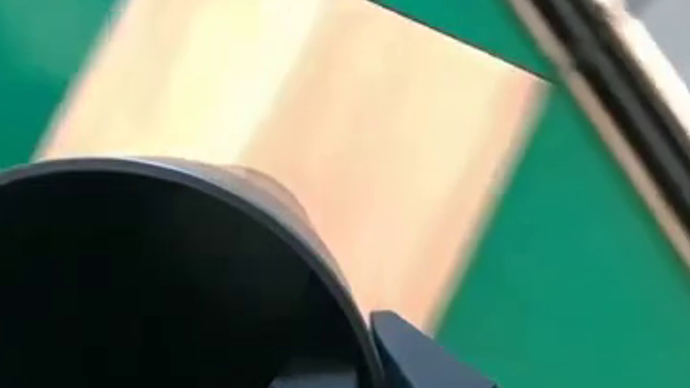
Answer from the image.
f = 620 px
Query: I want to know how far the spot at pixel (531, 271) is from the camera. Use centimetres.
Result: ~32.2 centimetres
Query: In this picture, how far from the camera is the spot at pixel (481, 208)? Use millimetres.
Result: ~286 millimetres
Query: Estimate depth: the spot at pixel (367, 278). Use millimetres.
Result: ~287 millimetres
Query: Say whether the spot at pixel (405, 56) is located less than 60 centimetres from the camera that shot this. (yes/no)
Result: yes
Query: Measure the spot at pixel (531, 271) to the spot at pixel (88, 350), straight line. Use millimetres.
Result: ~237 millimetres
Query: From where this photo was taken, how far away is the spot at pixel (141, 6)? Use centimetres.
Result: ~31.5 centimetres
